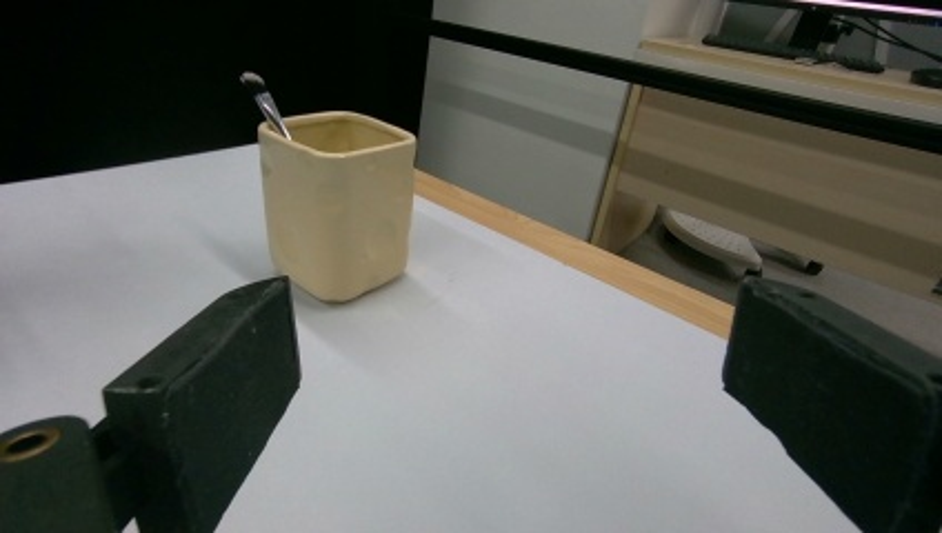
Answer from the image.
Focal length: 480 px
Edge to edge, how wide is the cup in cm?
Something like 9.6 centimetres.

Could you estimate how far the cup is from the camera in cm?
It's 27.9 centimetres away.

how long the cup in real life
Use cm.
About 13.7 centimetres.

